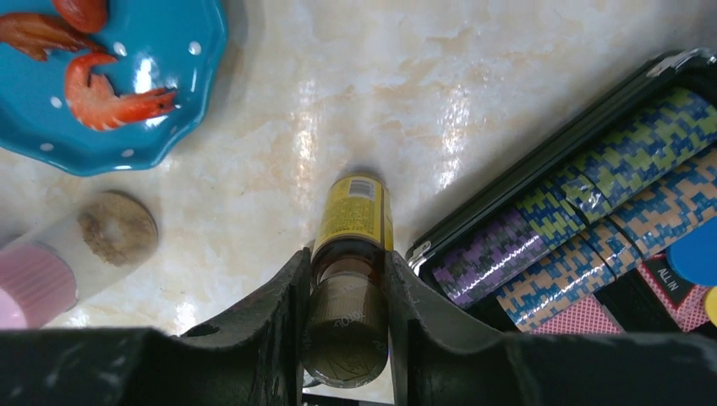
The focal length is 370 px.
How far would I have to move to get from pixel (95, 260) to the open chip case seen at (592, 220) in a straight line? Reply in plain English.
My estimate is 310mm.

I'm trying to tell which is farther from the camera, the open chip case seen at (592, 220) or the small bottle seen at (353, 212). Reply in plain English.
The farther one is the open chip case.

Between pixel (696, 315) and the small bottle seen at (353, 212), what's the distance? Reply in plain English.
It comes to 276mm.

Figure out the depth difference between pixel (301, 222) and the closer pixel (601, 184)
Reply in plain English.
Close to 68mm.

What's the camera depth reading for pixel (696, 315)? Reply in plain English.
Around 267mm.

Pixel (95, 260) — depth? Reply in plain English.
The depth is 233mm.

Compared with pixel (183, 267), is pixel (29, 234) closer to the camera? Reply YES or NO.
YES

